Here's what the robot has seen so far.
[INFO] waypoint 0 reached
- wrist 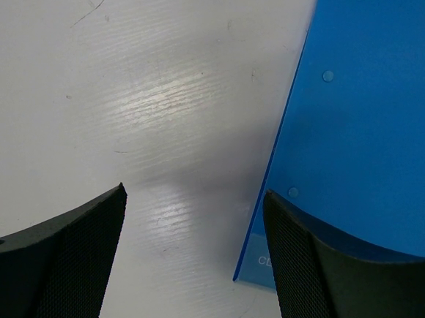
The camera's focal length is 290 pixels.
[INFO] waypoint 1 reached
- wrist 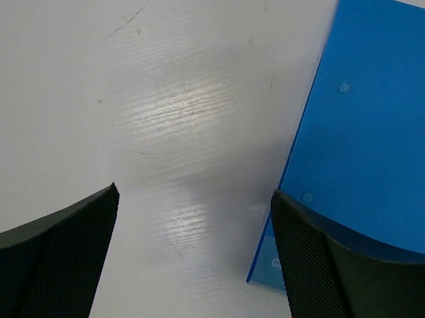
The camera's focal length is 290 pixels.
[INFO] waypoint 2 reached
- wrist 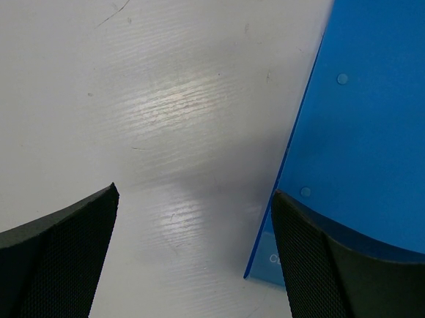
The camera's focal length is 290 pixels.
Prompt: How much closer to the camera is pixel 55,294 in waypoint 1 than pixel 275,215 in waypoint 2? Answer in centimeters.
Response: 5.5cm

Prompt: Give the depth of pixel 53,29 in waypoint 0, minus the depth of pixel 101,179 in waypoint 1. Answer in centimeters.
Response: -3.2cm

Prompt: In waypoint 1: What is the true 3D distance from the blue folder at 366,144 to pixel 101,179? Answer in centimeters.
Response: ~21.4cm

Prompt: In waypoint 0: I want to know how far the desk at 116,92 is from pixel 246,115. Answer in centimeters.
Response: ~10.0cm

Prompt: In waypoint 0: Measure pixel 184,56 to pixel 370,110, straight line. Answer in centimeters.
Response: ~14.2cm

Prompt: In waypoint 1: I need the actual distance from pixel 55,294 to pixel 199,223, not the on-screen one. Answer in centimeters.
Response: ~15.6cm

